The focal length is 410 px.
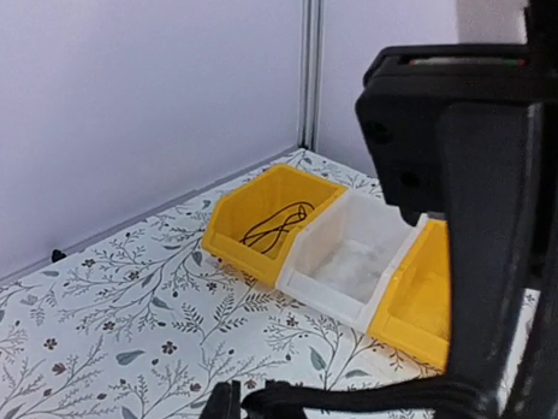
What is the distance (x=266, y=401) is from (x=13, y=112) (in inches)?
19.89

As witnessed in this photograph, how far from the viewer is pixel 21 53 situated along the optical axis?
16.00 inches

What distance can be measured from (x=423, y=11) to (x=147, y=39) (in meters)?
0.45

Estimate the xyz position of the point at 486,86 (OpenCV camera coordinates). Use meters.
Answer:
(0.044, -0.025, 0.076)

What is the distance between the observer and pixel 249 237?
0.58m

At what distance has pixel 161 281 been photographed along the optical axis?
509mm

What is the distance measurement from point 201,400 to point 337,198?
306mm

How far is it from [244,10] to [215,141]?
0.24m

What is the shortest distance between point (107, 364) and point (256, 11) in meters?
0.60

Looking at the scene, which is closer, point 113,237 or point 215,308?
point 215,308

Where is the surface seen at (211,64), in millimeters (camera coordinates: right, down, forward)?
(-110, -238, 638)

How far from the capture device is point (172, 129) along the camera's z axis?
63.8 cm

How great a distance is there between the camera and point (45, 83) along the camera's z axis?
1.470 ft

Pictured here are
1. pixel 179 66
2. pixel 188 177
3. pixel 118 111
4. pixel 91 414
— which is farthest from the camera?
pixel 188 177

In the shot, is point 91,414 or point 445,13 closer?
point 91,414

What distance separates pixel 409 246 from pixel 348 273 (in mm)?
103

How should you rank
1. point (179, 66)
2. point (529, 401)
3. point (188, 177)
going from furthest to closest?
point (188, 177) > point (179, 66) > point (529, 401)

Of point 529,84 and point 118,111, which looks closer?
point 529,84

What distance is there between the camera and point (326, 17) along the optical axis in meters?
0.75

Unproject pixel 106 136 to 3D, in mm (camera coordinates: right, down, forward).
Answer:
(-249, -104, 551)

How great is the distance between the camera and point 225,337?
441mm

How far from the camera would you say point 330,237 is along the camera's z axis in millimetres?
542

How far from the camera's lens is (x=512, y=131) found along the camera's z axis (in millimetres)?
67
